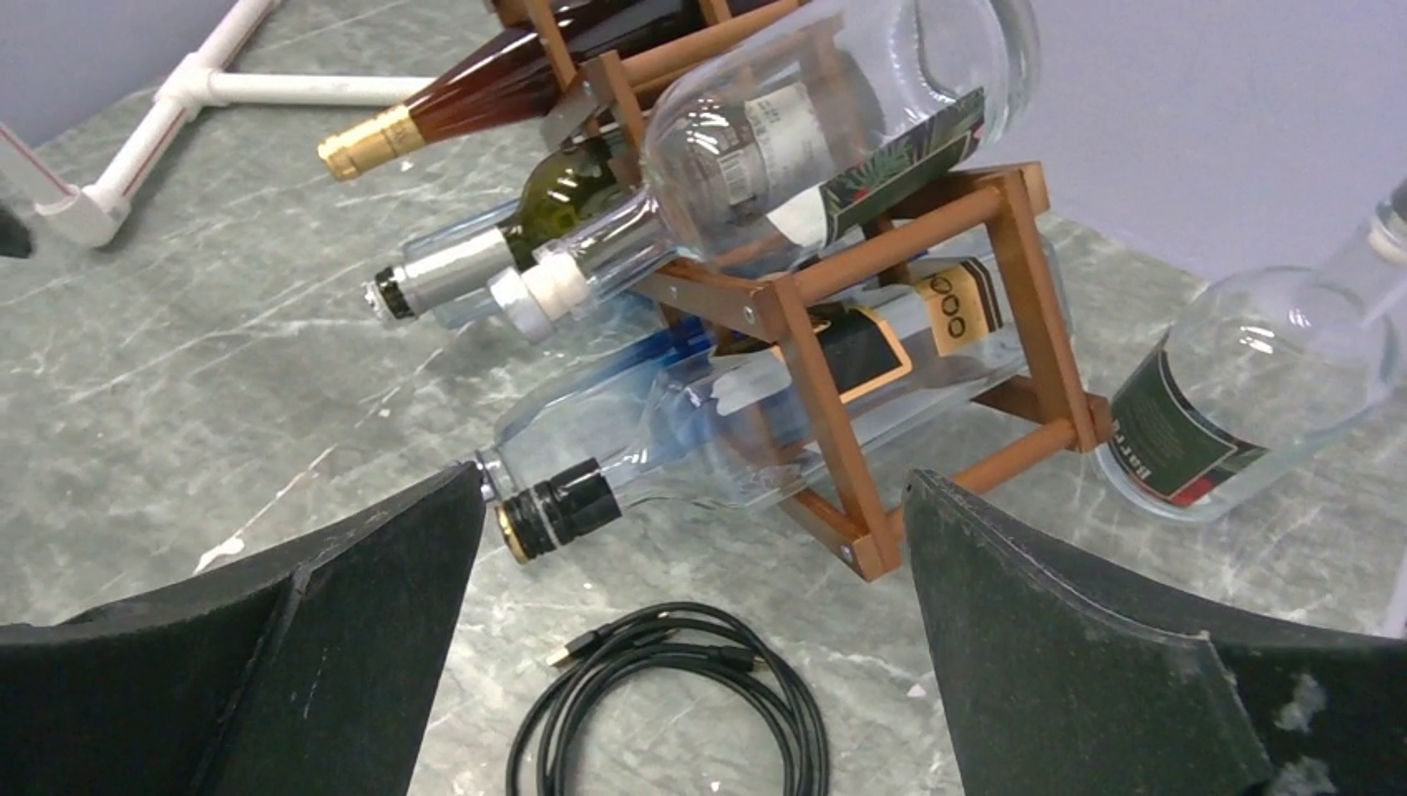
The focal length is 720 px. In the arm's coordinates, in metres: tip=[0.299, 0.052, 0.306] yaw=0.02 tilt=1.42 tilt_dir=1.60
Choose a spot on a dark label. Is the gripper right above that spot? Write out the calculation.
Dark label: pixel (1175, 451)
Going straight down, the gripper lands at: (731, 705)
Gap right in the picture: about 0.241 m
Gap up in the picture: about 0.113 m
Picture right, in the arm's axes = (cos(yaw), sin(yaw)) = (cos(0.02), sin(0.02)) = (1.000, 0.020)
Picture up, in the arm's axes = (-sin(yaw), cos(yaw)) = (-0.020, 1.000)
Move = gap right * picture right + gap up * picture up = 0.241 * (1.000, 0.020) + 0.113 * (-0.020, 1.000) = (0.239, 0.118) m
New position = tip + move = (0.299, 0.052) + (0.239, 0.118) = (0.538, 0.170) m
Length of the move = sqrt(0.239^2 + 0.118^2) = 0.267 m
Lined up (within 0.02 m)? 0.267 >= 0.02, so no
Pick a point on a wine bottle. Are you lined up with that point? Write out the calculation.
Wine bottle: pixel (1273, 365)
Going straight down, the gripper lands at: (731, 705)
Gap right in the picture: about 0.262 m
Gap up in the picture: about 0.127 m
Picture right, in the arm's axes = (cos(yaw), sin(yaw)) = (cos(0.02), sin(0.02)) = (1.000, 0.020)
Picture up, in the arm's axes = (-sin(yaw), cos(yaw)) = (-0.020, 1.000)
Move = gap right * picture right + gap up * picture up = 0.262 * (1.000, 0.020) + 0.127 * (-0.020, 1.000) = (0.259, 0.132) m
New position = tip + move = (0.299, 0.052) + (0.259, 0.132) = (0.558, 0.184) m
Length of the move = sqrt(0.259^2 + 0.132^2) = 0.291 m
Lined up (within 0.02 m)? 0.291 >= 0.02, so no
